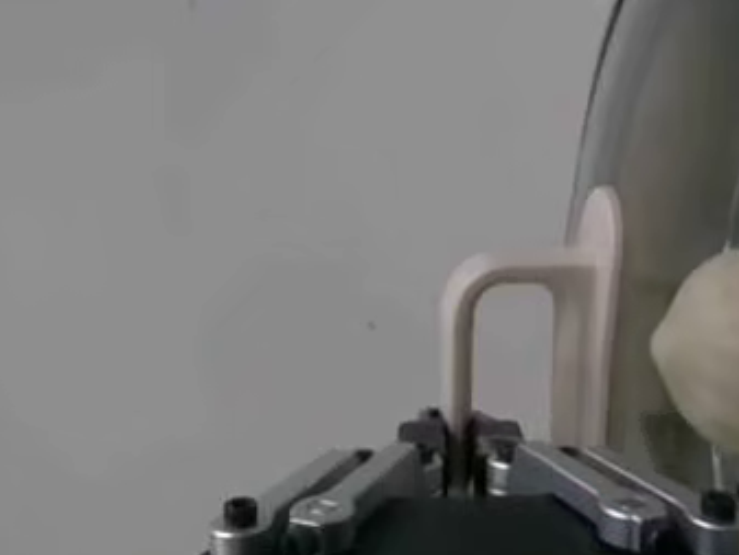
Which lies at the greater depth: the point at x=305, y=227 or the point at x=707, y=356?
The point at x=305, y=227
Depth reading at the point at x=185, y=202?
534mm
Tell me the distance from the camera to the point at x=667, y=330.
268mm
